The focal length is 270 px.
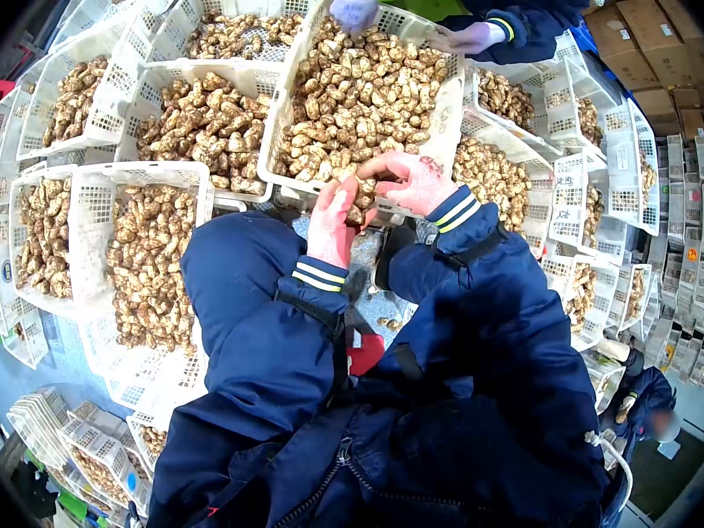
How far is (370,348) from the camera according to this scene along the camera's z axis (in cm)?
81.1

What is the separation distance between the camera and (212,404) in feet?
0.791

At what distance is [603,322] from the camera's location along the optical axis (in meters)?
0.796

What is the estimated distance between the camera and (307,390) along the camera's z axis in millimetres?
280

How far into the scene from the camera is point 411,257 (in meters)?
0.593

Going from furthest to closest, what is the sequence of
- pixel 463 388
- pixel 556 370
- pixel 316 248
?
pixel 463 388 > pixel 316 248 > pixel 556 370

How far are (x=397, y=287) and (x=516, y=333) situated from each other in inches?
14.80

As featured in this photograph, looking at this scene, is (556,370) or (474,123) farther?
(474,123)

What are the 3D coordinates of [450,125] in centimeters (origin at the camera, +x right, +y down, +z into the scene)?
(20.7, -29.4, 49.4)

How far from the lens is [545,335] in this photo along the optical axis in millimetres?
267

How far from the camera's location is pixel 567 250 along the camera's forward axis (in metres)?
0.811

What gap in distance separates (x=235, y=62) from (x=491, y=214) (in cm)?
67.7

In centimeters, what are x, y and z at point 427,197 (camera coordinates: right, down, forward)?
(8.9, -7.9, 30.8)

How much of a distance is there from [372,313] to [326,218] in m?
0.574

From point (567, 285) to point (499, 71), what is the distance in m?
0.845

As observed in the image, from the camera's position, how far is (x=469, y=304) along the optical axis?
34.0 centimetres

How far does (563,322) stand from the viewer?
274 mm

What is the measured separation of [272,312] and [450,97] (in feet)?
1.805

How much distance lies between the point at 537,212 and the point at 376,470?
3.260ft

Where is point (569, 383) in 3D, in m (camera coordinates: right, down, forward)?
(0.226, 0.125, 0.194)

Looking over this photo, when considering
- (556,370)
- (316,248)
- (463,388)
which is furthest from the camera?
(463,388)

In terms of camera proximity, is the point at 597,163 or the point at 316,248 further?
the point at 597,163

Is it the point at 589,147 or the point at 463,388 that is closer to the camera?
the point at 463,388
